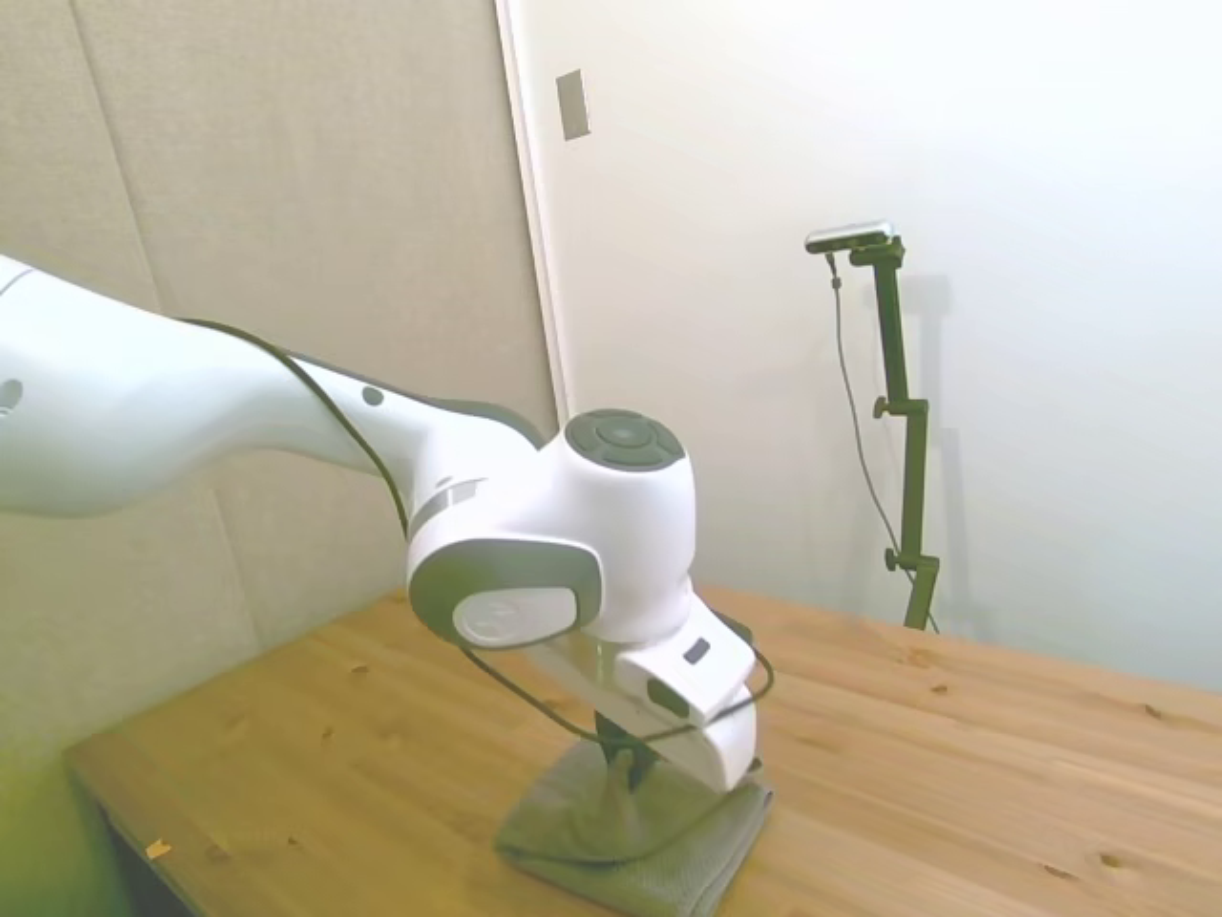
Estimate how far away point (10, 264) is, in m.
0.332
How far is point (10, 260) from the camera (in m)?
0.336
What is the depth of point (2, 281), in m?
0.320
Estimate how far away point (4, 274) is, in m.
0.324
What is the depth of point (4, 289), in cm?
31.8
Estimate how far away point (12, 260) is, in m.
0.337
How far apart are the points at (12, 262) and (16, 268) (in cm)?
0.6
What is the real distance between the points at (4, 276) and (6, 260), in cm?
1.6
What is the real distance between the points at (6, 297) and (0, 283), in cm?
0.6
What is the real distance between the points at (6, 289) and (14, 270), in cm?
1.6
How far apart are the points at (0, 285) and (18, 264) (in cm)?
2.4
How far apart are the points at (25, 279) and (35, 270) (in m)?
0.010
